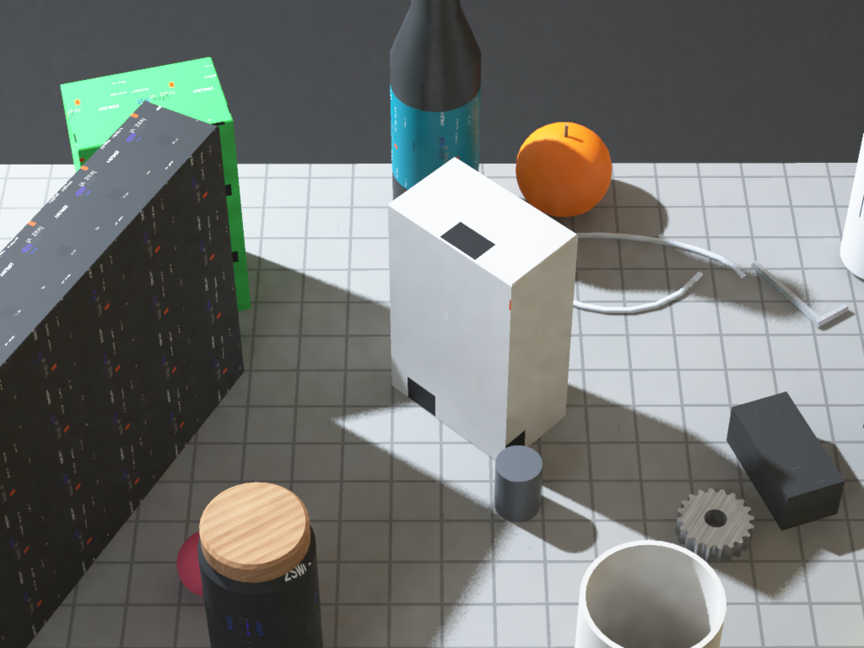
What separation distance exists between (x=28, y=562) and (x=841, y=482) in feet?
1.578

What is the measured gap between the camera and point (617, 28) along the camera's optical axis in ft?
8.447

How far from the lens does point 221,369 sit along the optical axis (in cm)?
128.8

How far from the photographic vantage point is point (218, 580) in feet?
3.453

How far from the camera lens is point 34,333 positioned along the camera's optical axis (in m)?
1.058

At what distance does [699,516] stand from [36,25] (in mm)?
1590

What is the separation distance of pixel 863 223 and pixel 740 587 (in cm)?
28.3

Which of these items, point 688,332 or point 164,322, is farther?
point 688,332

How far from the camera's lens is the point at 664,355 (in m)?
1.332

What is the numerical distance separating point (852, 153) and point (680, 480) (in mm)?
1239

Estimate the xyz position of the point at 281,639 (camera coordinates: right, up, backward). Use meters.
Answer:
(-0.080, -0.168, -1.081)

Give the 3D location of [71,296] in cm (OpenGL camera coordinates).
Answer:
(-19.2, 1.5, -108.0)

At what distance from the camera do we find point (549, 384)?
49.37 inches

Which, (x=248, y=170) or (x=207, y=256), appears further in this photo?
(x=248, y=170)

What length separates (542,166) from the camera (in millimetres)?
1382

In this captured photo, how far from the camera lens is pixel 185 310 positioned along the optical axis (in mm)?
1211

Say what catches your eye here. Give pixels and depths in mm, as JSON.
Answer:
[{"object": "hex key", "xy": [796, 300], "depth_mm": 1359}, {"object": "box", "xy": [480, 307], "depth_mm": 1186}]
